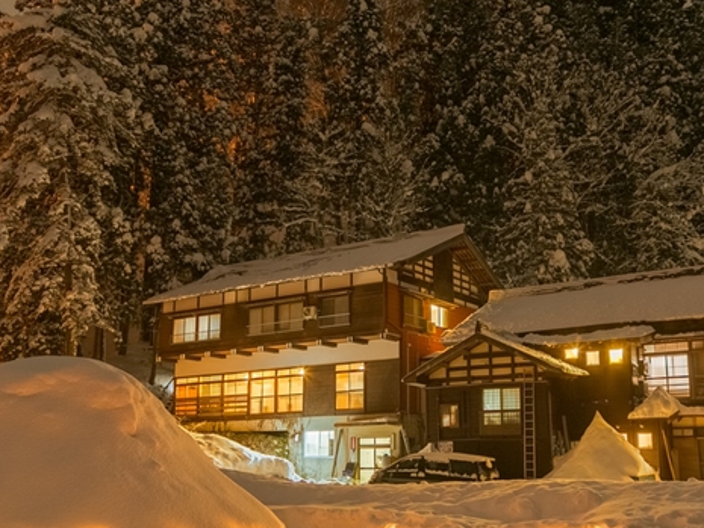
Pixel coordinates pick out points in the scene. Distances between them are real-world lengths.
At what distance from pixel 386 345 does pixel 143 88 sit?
16045 millimetres

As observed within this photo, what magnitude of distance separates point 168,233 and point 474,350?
17791 mm

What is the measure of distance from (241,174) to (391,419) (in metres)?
18.4

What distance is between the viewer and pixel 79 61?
30.9 meters

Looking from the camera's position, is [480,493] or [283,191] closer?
[480,493]

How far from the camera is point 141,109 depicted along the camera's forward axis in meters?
41.6

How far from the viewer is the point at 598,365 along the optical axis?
97.5ft

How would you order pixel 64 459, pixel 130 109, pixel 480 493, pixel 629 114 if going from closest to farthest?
pixel 64 459 → pixel 480 493 → pixel 130 109 → pixel 629 114

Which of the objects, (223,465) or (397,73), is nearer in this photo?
(223,465)

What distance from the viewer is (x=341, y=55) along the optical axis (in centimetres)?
4571

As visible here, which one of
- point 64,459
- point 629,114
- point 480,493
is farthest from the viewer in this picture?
point 629,114

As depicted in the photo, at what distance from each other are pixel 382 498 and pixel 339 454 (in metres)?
14.6

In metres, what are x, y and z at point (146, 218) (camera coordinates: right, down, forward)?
(-9.75, -2.15, 41.40)

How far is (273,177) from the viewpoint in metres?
45.6

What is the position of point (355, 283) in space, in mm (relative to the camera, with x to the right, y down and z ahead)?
(130, 793, 34805)

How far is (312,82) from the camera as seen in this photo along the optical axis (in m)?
50.4

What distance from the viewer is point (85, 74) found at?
30.6 m

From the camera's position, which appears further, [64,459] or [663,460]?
[663,460]

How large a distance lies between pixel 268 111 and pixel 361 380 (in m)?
18.4

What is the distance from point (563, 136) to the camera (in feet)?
137

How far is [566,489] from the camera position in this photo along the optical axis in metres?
17.2

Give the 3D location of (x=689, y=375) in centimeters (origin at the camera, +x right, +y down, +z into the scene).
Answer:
(1117, 371, 2853)

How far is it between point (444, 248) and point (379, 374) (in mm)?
6649
